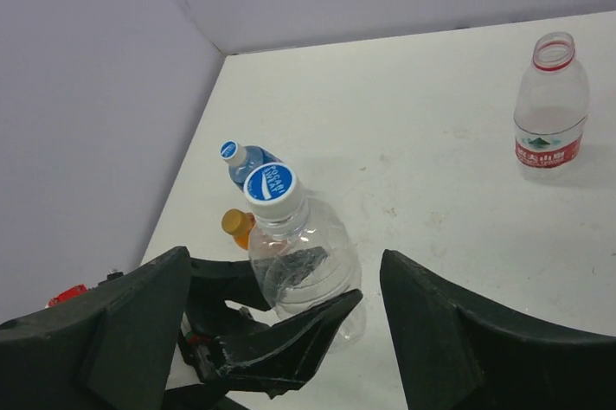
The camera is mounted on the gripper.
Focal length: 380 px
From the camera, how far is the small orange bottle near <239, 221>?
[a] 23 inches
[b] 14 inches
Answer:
a
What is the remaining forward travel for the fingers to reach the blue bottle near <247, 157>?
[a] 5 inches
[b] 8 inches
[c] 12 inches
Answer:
c
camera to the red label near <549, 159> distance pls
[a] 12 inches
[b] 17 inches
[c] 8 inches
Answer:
b
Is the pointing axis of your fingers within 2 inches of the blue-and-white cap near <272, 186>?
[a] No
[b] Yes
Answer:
b
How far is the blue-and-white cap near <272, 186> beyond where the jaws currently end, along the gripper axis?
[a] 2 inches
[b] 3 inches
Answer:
a
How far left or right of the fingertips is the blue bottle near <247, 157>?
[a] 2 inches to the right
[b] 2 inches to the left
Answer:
b
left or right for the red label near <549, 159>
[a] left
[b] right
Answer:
b
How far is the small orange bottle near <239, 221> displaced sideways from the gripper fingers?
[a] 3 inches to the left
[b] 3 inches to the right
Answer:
a
